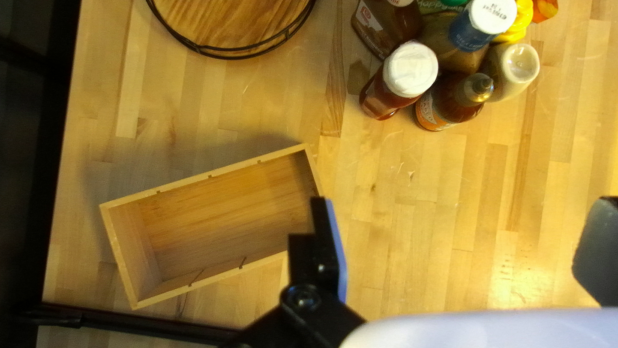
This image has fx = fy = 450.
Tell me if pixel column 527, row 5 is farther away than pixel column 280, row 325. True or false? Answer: true
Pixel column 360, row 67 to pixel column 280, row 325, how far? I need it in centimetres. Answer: roughly 55.7 centimeters
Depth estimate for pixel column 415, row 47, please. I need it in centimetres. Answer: roughly 47.7 centimeters
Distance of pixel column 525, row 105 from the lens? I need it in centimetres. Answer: roughly 63.4 centimeters
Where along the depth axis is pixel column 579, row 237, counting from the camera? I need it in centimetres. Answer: roughly 63.5 centimeters
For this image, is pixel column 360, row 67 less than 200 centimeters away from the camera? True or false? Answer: true
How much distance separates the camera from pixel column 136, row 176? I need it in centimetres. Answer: roughly 60.9 centimeters
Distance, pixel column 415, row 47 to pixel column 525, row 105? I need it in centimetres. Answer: roughly 24.2 centimeters
